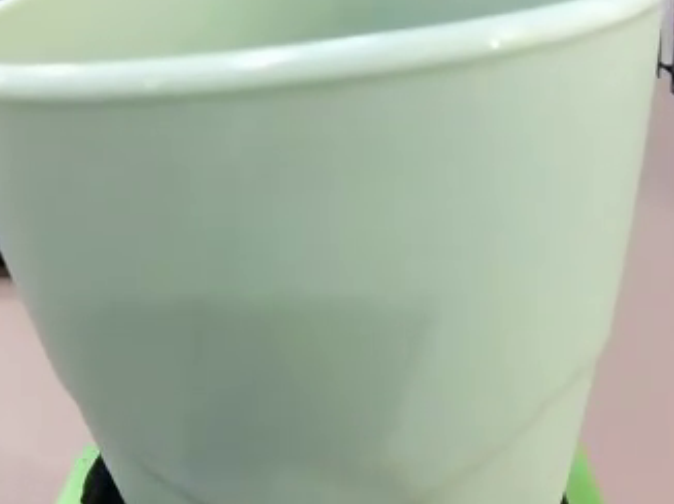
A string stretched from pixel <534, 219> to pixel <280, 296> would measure 23 millimeters.
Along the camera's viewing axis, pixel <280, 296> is 62 millimeters out.
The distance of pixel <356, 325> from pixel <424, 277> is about 7 millimeters.
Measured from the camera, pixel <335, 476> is 73 millimeters away.
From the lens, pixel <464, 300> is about 65 millimeters away.
